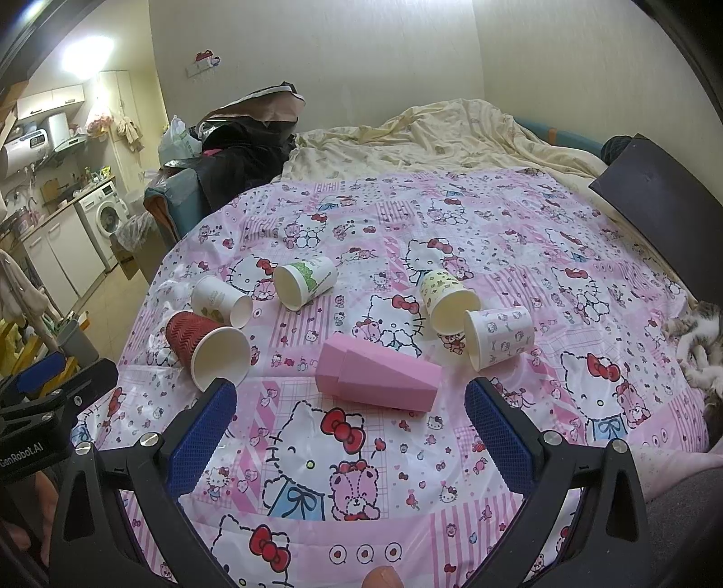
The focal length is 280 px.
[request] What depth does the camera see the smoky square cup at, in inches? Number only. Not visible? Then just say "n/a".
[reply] n/a
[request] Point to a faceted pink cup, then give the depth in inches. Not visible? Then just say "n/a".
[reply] (377, 378), 10.0 inches
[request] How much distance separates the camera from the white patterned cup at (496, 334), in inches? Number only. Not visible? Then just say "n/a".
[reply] 10.2
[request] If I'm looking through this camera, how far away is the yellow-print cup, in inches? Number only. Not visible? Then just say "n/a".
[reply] 12.3
